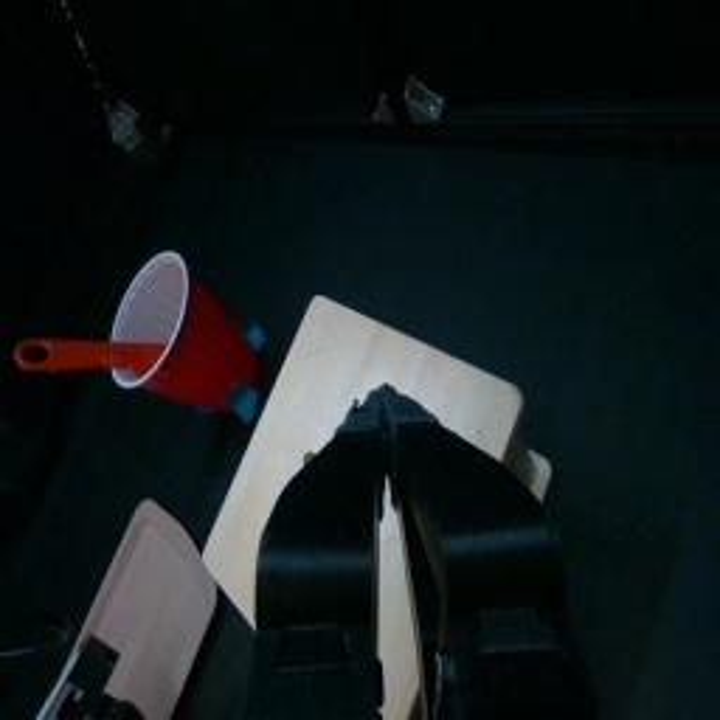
what is distance of the point at 277,26 to the camera
Answer in millimetres. No need to be exact.
417
What's the depth of the point at 361,361 in this frame (millimetres)? No need to be exact.
248
I'm trying to figure out if the point at 60,538 or the point at 687,631 is closer to the camera. Which?
point at 687,631
Which one is closer to the lens, the point at 330,358 or the point at 406,192, in this image?
point at 330,358
